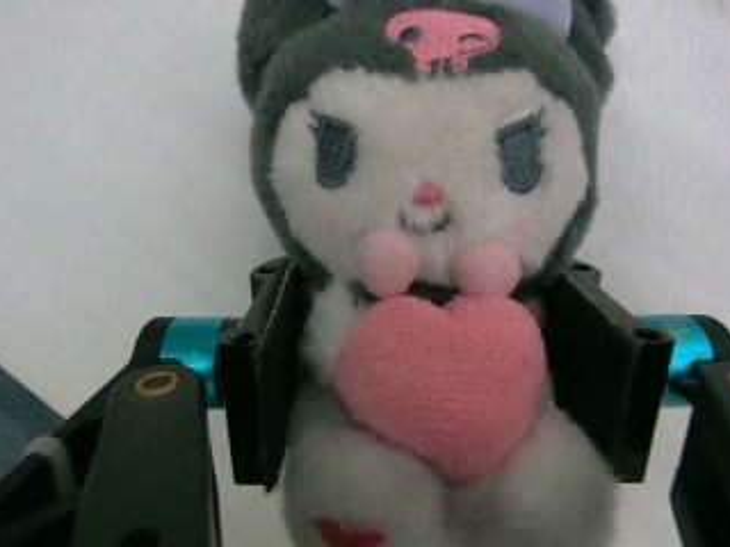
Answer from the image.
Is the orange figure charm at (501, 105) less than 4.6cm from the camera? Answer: I can't find the orange figure charm in this picture.
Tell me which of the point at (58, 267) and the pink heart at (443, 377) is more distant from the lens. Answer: the point at (58, 267)
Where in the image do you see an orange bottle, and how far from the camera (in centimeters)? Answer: This photo doesn't show any orange bottle.
